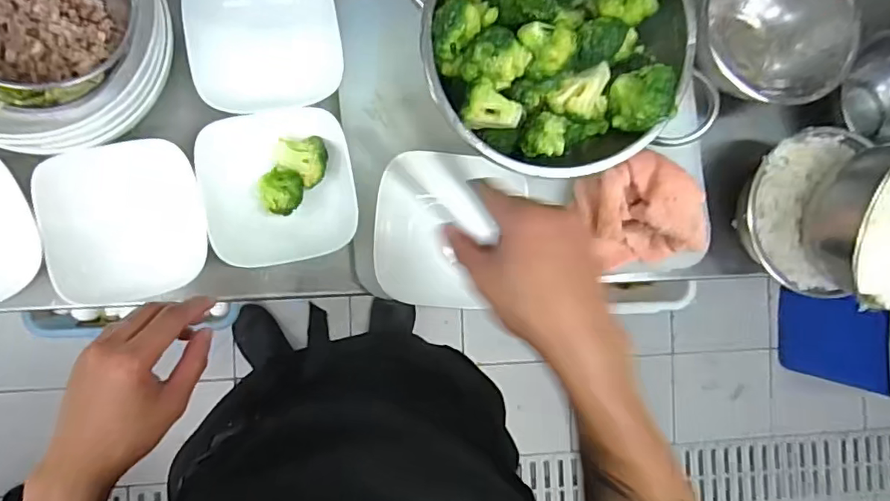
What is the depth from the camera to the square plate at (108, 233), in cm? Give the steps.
Opposite edges: (36, 221), (206, 221)
Real span across the view: about 16.7 cm
Span in the image = 206 - 36 = 170 px
Focal length: about 530 px
Depth = focal length * real span / span in the image = 530 * 16.7 / 170 = 52.1 cm
